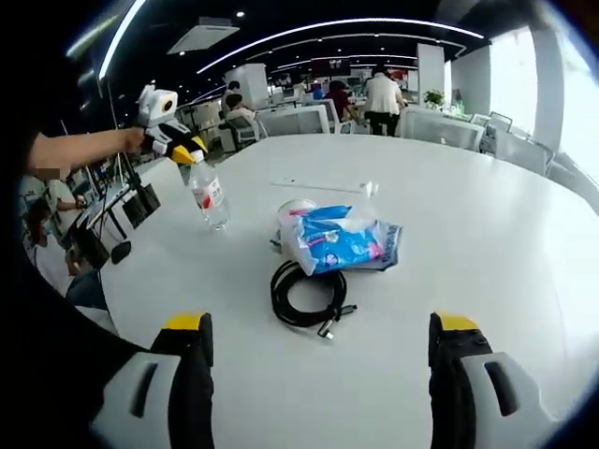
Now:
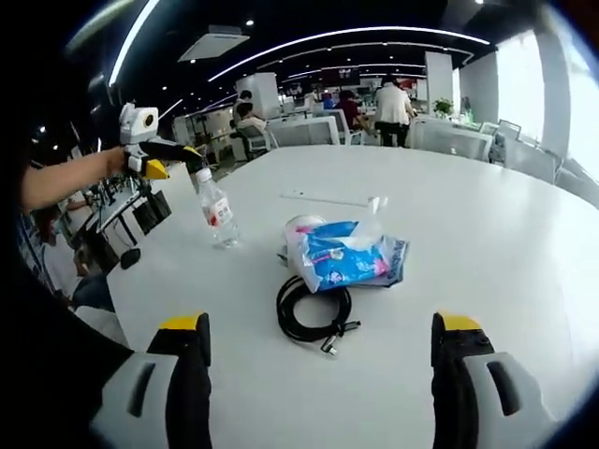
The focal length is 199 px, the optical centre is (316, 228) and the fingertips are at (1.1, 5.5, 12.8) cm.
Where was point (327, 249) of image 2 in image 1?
[321, 232]
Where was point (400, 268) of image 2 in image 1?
[394, 252]
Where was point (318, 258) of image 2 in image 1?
[313, 241]
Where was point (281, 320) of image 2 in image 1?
[275, 306]
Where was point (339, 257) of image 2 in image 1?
[334, 240]
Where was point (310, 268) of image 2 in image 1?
[305, 251]
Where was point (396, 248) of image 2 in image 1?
[389, 232]
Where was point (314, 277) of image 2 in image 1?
[310, 259]
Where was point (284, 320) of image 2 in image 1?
[279, 306]
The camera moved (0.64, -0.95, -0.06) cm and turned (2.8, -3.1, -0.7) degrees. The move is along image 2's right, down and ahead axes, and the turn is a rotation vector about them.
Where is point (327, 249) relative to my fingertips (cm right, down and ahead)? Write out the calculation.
Same point in image 1: (321, 232)
Lens distortion: small
Without the rotation = (321, 232) rotated by (-2.8, 3.1, 0.7) degrees = (332, 242)
Parallax in y = 242 − 249 = -7 px, too small to triangulate
Depth by eye ≈ 23.9 cm
Right of the camera = (x − centre x) × depth / focal length = (327 − 316) × 23.9 / 199 = 1.3 cm
Down from the camera = (y − centre y) × depth / focal length = (249 − 228) × 23.9 / 199 = 2.5 cm
Offset = (right, down, depth) − fingertips = (1.3, 2.5, 23.9) − (1.1, 5.5, 12.8) = (0.2, -3.0, 11.1) cm
Between the fingers? no
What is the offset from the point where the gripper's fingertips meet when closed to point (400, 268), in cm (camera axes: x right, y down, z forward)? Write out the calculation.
Same point in image 1: (394, 252)
Lens distortion: small
Without the rotation = (394, 252) rotated by (-2.8, 3.1, 0.7) degrees = (407, 264)
Parallax in x = 407 − 400 = 7 px, too small to triangulate
Depth by eye ≈ 27.8 cm
Right of the camera ≈ 12.7 cm
Down from the camera ≈ 6.1 cm
Offset = (right, down, depth) − fingertips = (12.7, 6.1, 27.8) − (1.1, 5.5, 12.8) = (11.6, 0.6, 15.0) cm
Between the fingers? no
